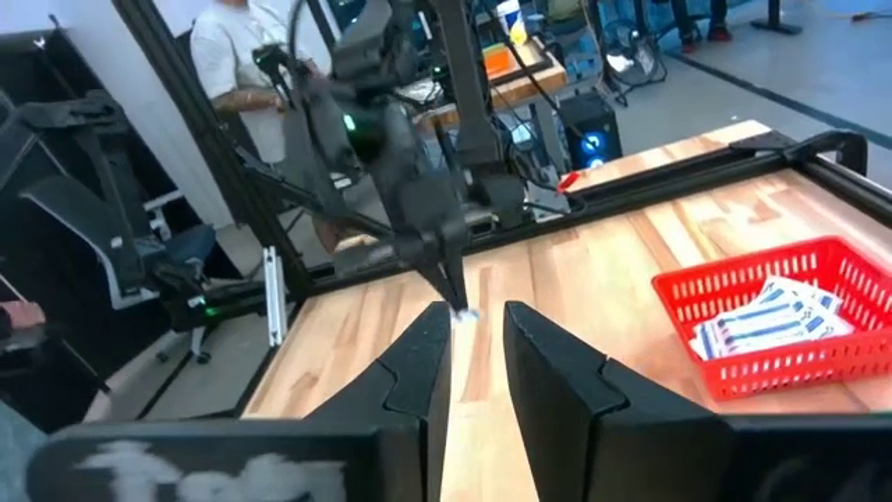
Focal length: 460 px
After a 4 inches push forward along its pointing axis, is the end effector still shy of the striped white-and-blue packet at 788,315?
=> Yes
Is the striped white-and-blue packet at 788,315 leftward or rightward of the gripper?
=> right
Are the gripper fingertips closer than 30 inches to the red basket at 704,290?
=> Yes
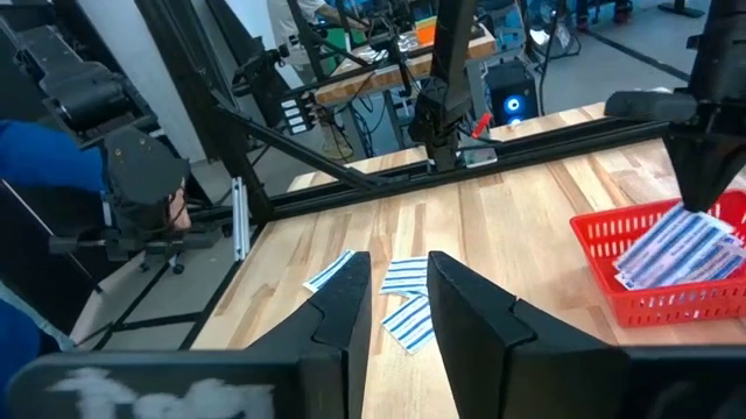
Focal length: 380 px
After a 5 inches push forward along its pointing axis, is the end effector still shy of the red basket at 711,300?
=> Yes
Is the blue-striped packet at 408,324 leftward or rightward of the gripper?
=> right
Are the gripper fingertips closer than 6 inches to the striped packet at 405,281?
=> No
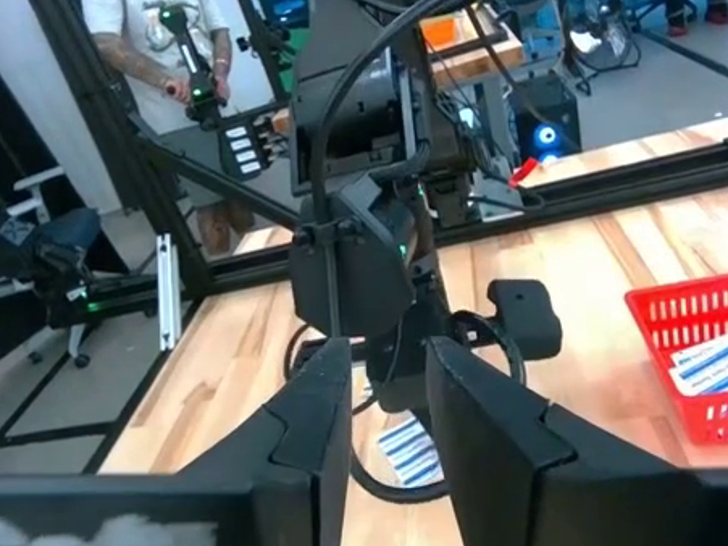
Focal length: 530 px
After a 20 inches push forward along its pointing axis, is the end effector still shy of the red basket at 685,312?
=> No
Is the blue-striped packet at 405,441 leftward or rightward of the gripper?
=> right
